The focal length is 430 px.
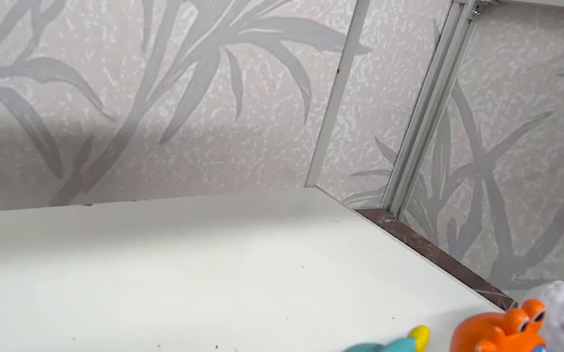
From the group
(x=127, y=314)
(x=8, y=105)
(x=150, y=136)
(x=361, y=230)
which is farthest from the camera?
(x=150, y=136)

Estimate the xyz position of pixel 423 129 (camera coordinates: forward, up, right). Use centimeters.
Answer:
(81.9, 7.5, 24.5)

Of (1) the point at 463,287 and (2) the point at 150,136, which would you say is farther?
(2) the point at 150,136

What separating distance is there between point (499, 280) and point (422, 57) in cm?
36.1

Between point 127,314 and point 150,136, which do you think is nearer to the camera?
point 127,314

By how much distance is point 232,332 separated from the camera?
172 mm

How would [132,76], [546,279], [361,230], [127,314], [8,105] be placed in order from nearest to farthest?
1. [127,314]
2. [361,230]
3. [8,105]
4. [132,76]
5. [546,279]

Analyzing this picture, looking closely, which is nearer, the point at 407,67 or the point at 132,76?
the point at 132,76

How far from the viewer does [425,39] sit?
0.771 m

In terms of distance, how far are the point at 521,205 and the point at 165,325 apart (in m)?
0.675

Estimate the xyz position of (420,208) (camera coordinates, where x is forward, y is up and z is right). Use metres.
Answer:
(0.845, -0.059, 0.248)

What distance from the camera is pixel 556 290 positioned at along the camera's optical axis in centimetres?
18.5

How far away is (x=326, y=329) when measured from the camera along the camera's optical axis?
0.631 ft

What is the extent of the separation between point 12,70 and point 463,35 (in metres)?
0.679

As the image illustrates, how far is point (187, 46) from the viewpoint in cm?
54.9

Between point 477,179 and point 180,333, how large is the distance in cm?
69.7

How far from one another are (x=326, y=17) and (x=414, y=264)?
46.3cm

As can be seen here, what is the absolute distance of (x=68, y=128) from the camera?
0.499 metres

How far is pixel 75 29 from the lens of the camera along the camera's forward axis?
0.466m

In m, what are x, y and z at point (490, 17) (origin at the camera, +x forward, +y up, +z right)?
(0.750, 0.233, 0.321)

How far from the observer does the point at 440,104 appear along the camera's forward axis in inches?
31.86

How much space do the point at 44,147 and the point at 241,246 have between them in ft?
1.226

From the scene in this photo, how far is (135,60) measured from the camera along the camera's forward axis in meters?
0.517
